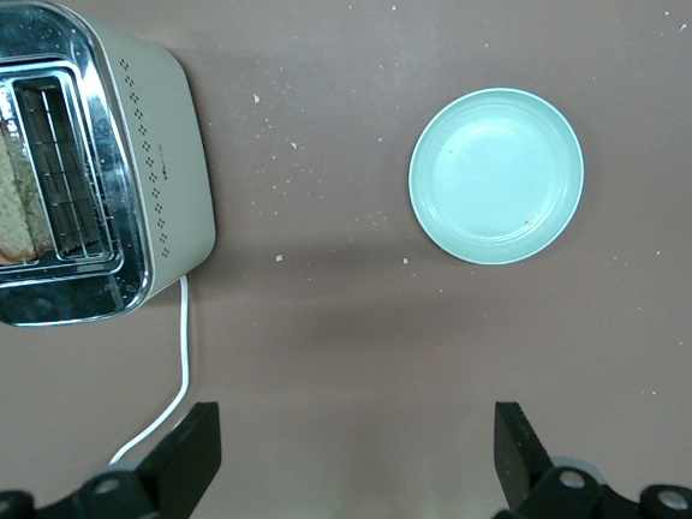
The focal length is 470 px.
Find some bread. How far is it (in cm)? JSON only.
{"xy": [25, 237], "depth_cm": 35.4}
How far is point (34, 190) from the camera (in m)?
0.359
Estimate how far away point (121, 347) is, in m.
0.575
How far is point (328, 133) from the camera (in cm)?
52.9
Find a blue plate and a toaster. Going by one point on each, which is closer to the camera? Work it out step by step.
Blue plate: pixel (497, 167), depth ≈ 53.6 cm
Toaster: pixel (108, 209), depth ≈ 35.9 cm
Compare the depths: 35.9 < 53.6
Answer: toaster
